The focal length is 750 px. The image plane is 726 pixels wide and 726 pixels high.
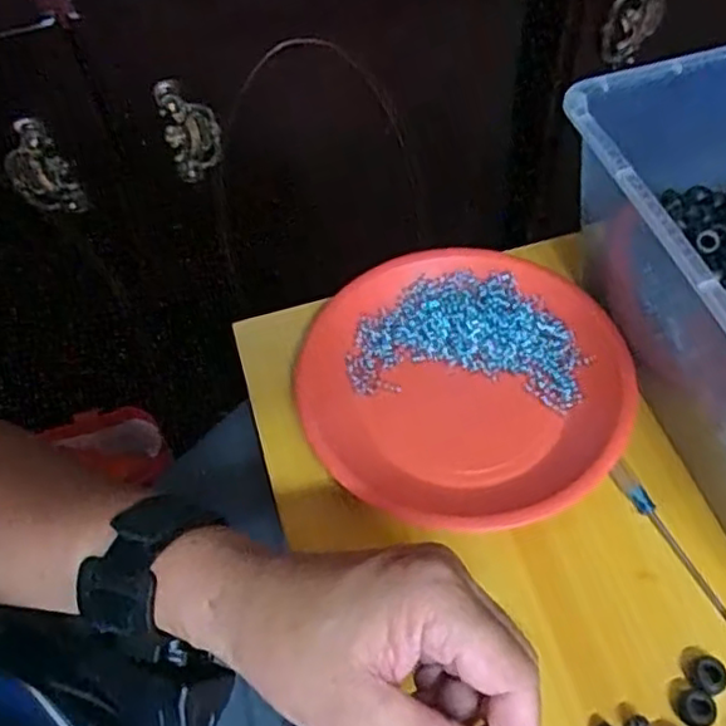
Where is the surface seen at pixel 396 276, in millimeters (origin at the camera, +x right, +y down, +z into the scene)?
(22, -57, 501)

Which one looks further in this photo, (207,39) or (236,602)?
(207,39)

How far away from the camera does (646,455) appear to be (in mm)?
447

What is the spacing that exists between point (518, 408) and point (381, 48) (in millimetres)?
325

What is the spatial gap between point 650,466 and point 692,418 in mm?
37

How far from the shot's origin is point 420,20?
0.593 meters

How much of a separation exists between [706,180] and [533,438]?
0.684 feet

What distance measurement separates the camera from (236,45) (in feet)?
1.809

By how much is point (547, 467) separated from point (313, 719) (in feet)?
0.707

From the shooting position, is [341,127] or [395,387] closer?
[395,387]

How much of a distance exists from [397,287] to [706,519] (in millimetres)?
237

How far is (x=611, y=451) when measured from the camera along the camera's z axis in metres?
0.414

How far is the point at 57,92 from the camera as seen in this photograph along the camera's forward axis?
0.527 meters

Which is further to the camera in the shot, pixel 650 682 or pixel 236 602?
pixel 650 682

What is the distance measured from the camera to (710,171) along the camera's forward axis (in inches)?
18.90

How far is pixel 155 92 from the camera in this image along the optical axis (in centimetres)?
55.3

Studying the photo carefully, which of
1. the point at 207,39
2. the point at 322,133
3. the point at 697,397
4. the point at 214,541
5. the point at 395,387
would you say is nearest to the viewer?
the point at 214,541

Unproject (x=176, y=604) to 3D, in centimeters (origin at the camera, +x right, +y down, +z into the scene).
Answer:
(-7.4, 9.6, 29.9)

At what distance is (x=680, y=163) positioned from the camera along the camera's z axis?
471mm

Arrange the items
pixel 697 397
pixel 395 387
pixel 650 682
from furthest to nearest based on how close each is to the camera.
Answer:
pixel 395 387 > pixel 697 397 > pixel 650 682

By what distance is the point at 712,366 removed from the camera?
0.417 meters

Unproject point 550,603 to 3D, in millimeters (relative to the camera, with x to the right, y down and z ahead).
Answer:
(98, 125, 389)

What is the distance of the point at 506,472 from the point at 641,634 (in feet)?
0.365
